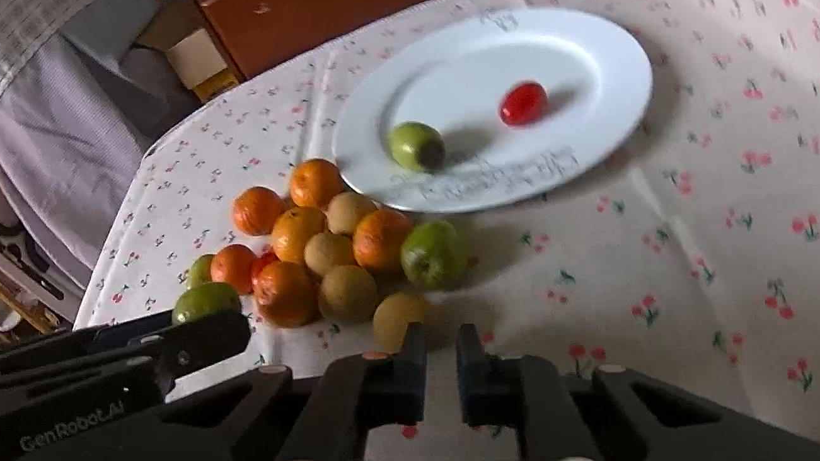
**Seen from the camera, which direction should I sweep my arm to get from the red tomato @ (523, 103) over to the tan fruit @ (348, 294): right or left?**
Left.

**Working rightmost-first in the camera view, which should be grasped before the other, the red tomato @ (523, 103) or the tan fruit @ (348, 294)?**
The red tomato.

